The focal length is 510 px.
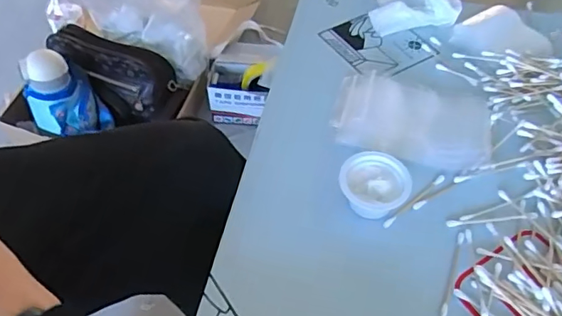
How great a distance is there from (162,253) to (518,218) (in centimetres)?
30.1

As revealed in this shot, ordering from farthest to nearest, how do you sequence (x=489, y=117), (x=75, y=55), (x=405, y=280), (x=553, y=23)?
(x=75, y=55) > (x=553, y=23) > (x=489, y=117) > (x=405, y=280)

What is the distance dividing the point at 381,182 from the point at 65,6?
92.4 cm

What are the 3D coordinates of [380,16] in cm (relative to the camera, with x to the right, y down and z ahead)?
(10.6, -15.1, 54.0)

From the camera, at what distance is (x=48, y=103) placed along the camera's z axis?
0.923 meters

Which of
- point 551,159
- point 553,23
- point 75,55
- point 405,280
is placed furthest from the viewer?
point 75,55

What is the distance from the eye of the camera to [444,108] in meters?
0.463

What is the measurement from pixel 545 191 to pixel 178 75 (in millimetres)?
779

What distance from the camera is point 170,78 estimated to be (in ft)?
3.300

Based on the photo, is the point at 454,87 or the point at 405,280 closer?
the point at 405,280

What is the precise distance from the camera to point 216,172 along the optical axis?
0.440 meters

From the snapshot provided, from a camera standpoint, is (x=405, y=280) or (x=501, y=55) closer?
(x=405, y=280)

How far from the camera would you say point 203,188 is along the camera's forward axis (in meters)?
0.445

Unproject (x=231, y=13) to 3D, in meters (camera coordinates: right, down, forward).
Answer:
(-0.122, -0.358, 1.285)

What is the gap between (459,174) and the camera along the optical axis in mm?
417

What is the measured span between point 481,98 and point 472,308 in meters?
0.205

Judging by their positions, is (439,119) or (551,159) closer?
(551,159)

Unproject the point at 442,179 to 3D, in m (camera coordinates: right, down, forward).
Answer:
(0.133, 0.018, 0.417)

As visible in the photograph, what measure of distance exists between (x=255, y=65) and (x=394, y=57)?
0.558 meters

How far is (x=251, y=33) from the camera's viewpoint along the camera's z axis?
1151 millimetres

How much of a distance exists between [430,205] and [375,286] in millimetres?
82

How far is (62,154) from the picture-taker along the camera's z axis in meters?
0.409

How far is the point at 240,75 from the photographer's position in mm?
1035
